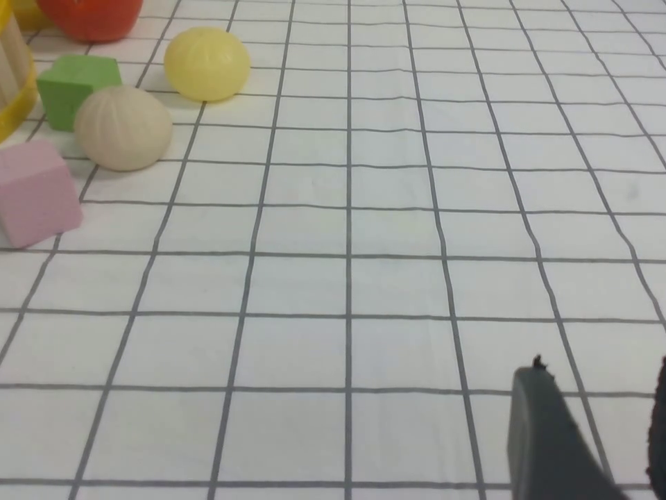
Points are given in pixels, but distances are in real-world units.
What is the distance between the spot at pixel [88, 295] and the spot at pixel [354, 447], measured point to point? 14.4 centimetres
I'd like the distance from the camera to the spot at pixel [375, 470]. 23.1 centimetres
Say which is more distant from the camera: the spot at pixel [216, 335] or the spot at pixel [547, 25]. the spot at pixel [547, 25]
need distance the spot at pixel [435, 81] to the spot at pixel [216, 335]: 26.4 centimetres
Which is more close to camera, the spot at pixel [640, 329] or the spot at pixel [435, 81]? the spot at pixel [640, 329]
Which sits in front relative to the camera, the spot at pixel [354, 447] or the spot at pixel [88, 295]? the spot at pixel [354, 447]
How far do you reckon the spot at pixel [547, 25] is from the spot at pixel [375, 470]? 42.4 centimetres
